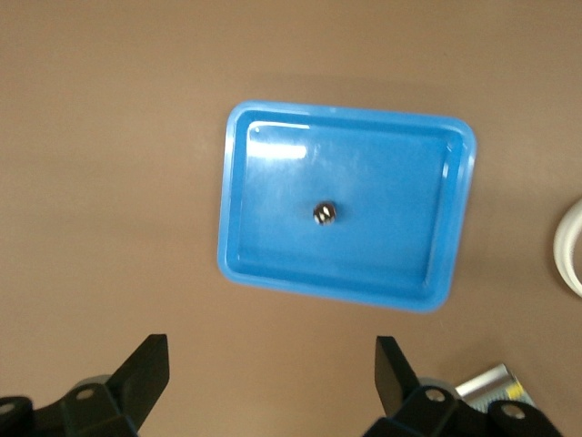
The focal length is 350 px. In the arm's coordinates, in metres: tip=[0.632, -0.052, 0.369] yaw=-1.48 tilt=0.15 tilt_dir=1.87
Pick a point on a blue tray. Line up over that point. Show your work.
Blue tray: pixel (393, 170)
Going straight down, the gripper lands at: (322, 234)
Gap right in the image ≈ 0.100 m
Gap up in the image ≈ 0.093 m
Image right, in the arm's axes = (cos(yaw), sin(yaw)) = (cos(-1.48), sin(-1.48)) = (0.091, -0.996)
Image up, in the arm's axes = (-sin(yaw), cos(yaw)) = (0.996, 0.091)
Move = gap right × image right + gap up × image up = 0.100 × (0.091, -0.996) + 0.093 × (0.996, 0.091) = (0.102, -0.091) m
Target = tip + move = (0.632, -0.052) + (0.102, -0.091) = (0.734, -0.143) m
Length of the move = √(0.102² + (-0.091)²) = 0.137 m
Lined up already (within 0.02 m)? 0.137 ≥ 0.02, so no
